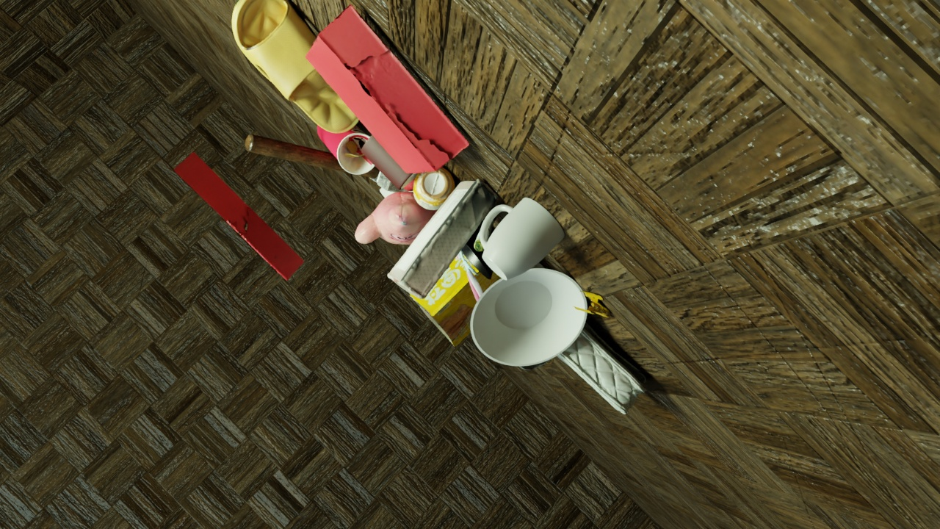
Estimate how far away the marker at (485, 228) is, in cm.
94.3
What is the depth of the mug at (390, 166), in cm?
104.3
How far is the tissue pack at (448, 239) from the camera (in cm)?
95.7
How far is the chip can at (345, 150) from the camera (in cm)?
120.8
